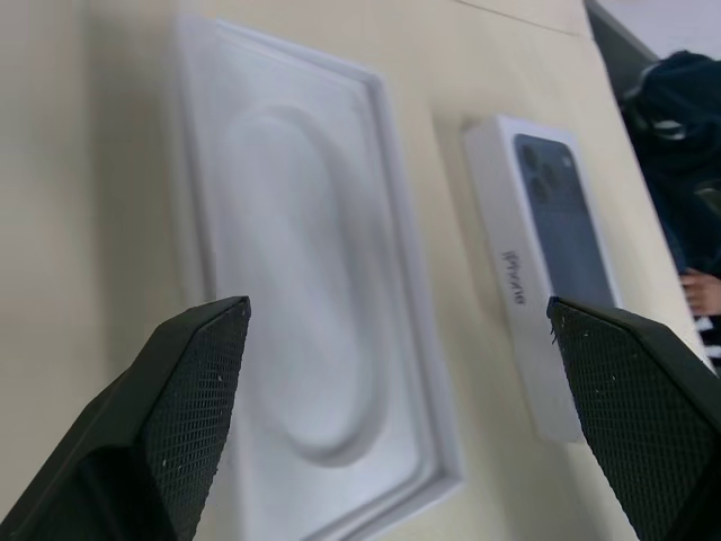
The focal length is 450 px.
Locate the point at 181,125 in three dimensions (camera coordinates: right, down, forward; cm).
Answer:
(-5.6, -4.6, 13.8)

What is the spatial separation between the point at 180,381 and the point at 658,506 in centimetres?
7.4

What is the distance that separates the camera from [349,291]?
0.561 feet

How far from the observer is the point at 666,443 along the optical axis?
0.210 feet

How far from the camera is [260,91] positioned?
164mm

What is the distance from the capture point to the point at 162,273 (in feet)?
0.434

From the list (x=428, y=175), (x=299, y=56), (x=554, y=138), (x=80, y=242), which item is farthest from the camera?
(x=554, y=138)

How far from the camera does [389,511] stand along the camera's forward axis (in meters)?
0.160

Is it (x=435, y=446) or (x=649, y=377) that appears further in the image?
(x=435, y=446)

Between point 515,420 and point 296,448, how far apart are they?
0.456 feet

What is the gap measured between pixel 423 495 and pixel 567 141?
240mm

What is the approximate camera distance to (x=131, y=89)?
0.139 metres

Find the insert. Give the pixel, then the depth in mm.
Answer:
(304, 283), 158 mm

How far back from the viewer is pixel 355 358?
16.5cm

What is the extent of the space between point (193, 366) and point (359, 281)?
0.362ft

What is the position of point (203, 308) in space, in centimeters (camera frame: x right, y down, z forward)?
(-3.1, 0.7, 8.8)

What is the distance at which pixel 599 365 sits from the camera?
8.2 centimetres

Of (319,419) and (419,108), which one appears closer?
(319,419)
